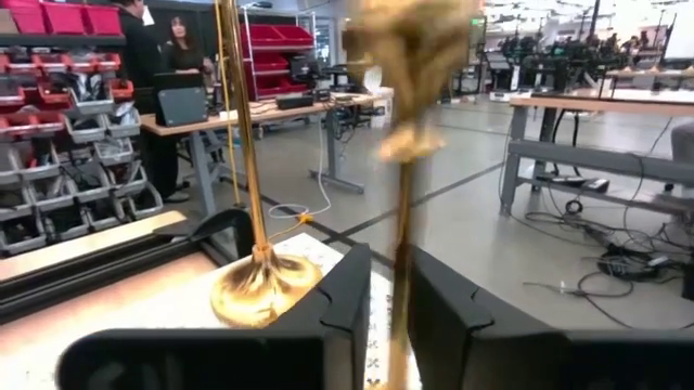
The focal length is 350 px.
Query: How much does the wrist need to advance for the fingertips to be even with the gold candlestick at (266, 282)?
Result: 7.0 centimeters
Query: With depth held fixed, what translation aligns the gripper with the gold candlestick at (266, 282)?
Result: left: 5.7 centimeters, then down: 5.7 centimeters
